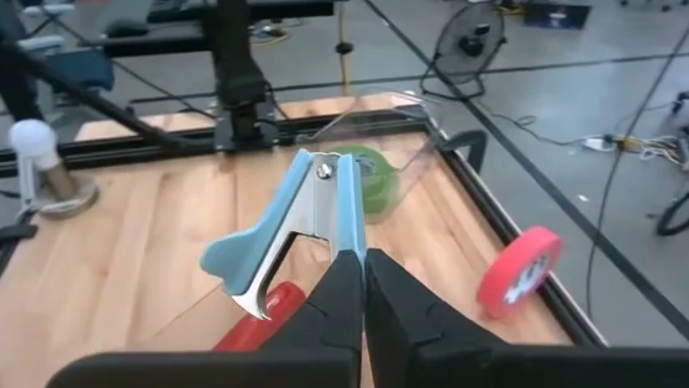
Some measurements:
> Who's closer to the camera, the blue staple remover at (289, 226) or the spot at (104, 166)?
The blue staple remover at (289, 226), by the look of it.
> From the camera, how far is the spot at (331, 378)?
Somewhere near 0.034 m.
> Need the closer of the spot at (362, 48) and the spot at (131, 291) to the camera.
The spot at (131, 291).
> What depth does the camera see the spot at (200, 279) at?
0.542 m, roughly.
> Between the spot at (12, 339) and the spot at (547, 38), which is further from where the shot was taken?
The spot at (547, 38) is the farther one.
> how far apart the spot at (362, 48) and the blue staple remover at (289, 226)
Approximately 3.738 m.
